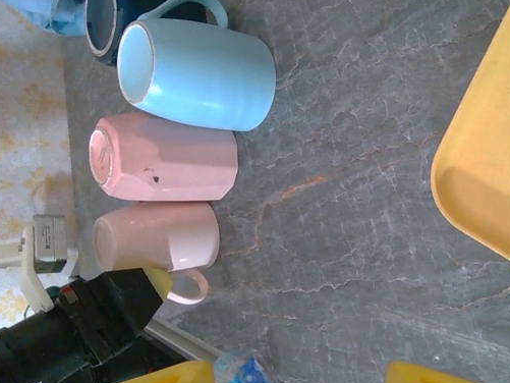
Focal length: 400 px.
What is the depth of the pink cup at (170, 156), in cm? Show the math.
Actual size ≈ 12.6 cm
Opposite edges: (89, 156), (236, 156)
Size in pixels = 236 - 89 = 147 px
Depth = focal length · actual size / size in pixels = 400 · 12.6 / 147 = 34.3 cm
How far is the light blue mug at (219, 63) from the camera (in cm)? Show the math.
Actual size ≈ 11.9 cm
Opposite edges: (121, 39), (275, 78)
Size in pixels = √((275 - 121)² + (78 - 39)²) = 159 px
Depth = focal length · actual size / size in pixels = 400 · 11.9 / 159 = 29.9 cm
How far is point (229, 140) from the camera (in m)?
0.373
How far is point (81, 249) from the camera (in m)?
0.706
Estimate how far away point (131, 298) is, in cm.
33.0
